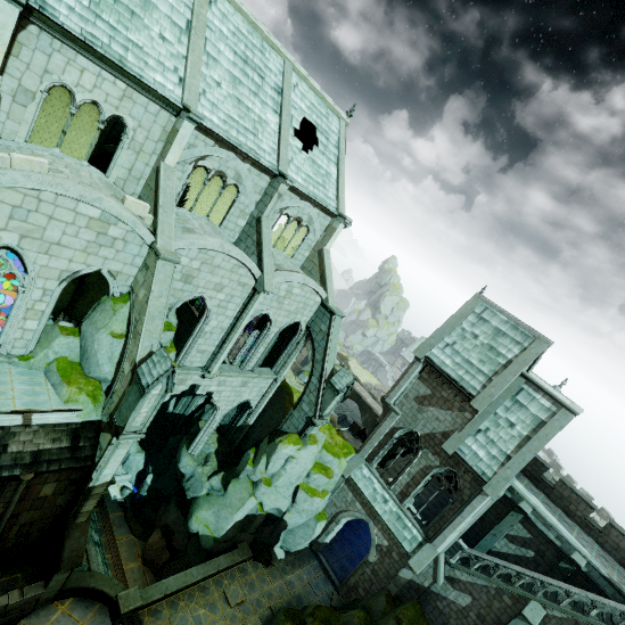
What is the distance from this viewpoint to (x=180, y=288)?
56.4ft

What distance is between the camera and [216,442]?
2690cm

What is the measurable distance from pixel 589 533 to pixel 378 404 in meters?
34.5

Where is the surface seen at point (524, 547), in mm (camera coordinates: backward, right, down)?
(-21860, 12983, 14345)

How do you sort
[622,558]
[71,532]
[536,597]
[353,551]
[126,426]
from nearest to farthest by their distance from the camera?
1. [126,426]
2. [71,532]
3. [536,597]
4. [622,558]
5. [353,551]

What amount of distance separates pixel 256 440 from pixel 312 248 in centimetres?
1421

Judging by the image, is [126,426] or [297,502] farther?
[297,502]

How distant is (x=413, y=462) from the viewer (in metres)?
23.7

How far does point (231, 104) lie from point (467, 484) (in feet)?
81.2

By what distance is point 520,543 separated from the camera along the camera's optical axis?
22.0m

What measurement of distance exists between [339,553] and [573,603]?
14794mm

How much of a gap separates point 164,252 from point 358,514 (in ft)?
69.2

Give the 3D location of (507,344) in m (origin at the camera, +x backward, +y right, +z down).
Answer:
(-22.68, 12.36, 2.02)

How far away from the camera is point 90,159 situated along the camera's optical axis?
85.2 ft

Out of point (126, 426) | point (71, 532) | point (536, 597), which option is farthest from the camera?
point (536, 597)

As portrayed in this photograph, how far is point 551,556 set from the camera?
825 inches

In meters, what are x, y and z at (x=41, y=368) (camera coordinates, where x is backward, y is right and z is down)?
(-14.85, -10.76, 2.22)

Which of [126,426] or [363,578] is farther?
[363,578]

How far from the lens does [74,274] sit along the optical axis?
46.0 ft

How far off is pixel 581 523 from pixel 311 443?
18.3 metres

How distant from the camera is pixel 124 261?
14.8 meters

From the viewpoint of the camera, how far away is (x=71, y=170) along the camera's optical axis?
44.8 feet

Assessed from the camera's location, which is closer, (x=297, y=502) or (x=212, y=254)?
(x=212, y=254)
